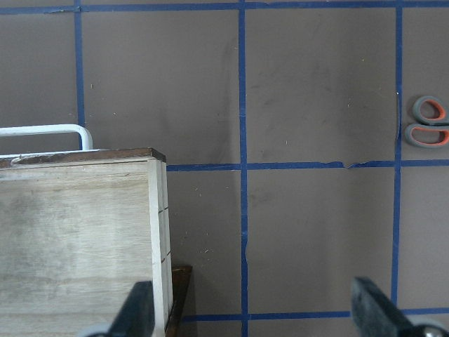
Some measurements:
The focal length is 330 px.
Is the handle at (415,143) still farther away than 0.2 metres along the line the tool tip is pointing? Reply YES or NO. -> YES
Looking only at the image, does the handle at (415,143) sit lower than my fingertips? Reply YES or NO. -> NO
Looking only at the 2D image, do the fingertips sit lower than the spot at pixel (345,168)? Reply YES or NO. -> YES
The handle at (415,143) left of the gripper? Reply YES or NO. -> NO
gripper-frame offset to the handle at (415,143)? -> right: 0.270 metres, up: 0.062 metres and forward: 0.339 metres
